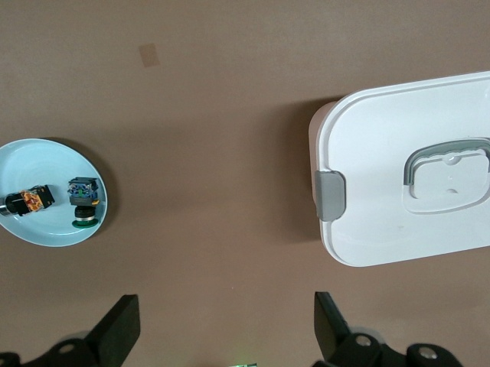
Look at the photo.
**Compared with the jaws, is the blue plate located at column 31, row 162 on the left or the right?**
Confirmed: left.

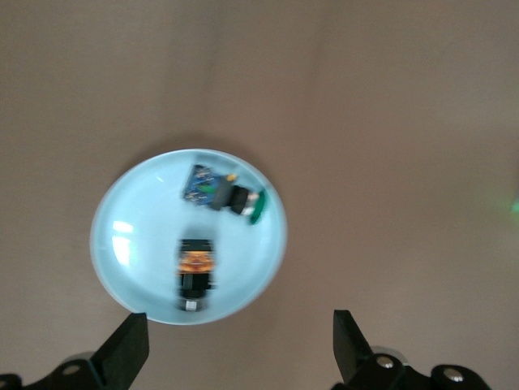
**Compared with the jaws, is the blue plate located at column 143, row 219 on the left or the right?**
Confirmed: left.

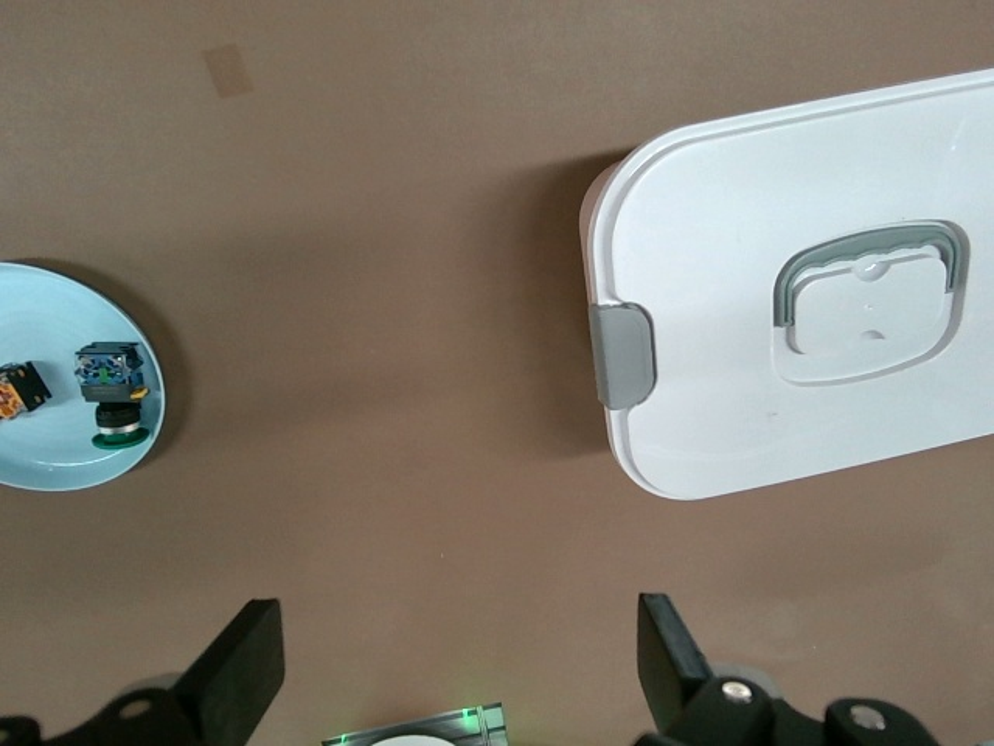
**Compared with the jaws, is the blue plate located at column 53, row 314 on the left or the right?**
Confirmed: left.

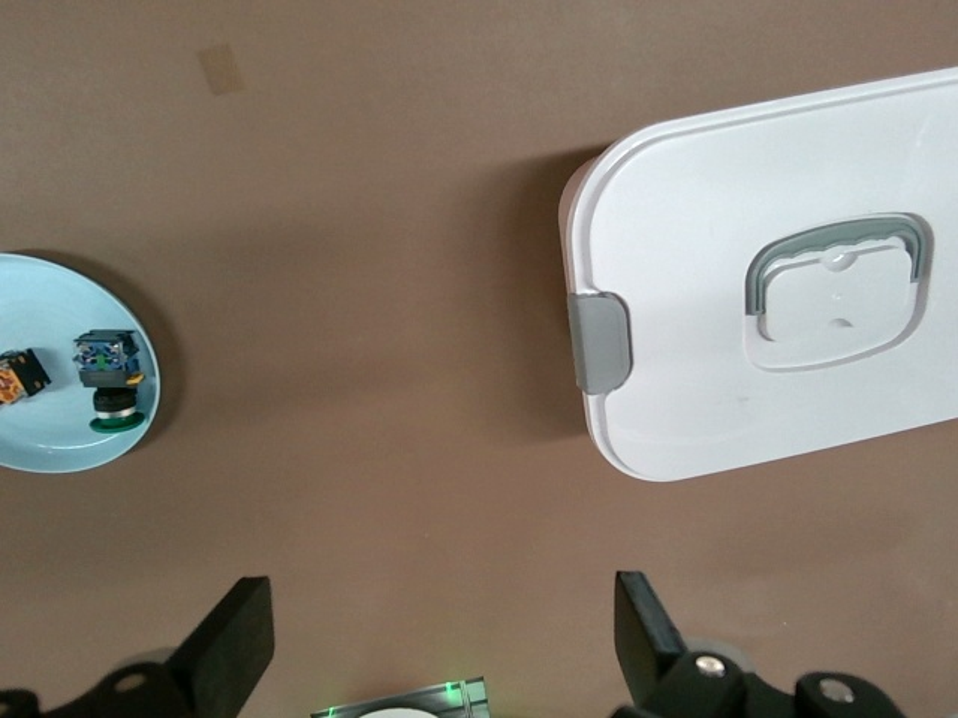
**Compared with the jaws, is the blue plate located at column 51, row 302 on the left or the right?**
Confirmed: left.

